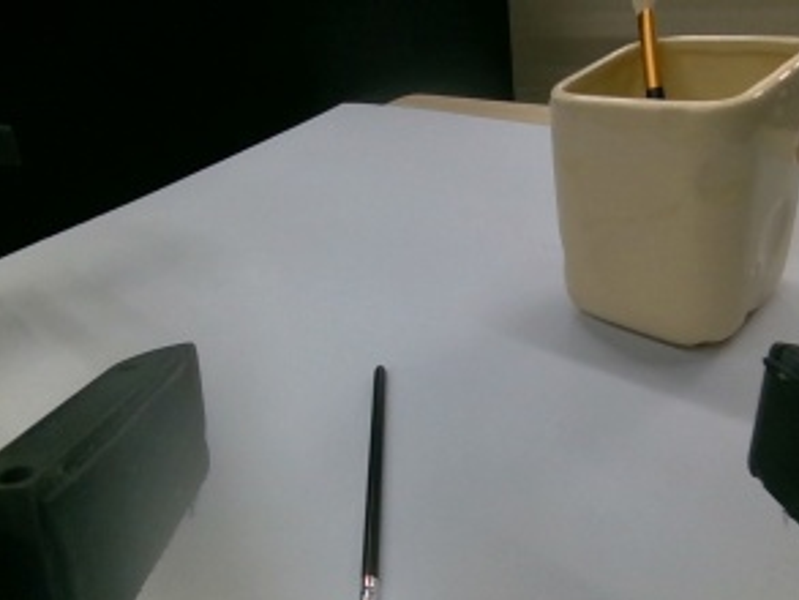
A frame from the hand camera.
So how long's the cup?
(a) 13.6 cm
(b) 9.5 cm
(a)
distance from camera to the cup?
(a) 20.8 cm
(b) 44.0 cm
(a)
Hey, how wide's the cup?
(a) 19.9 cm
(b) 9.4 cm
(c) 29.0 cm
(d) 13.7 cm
(b)
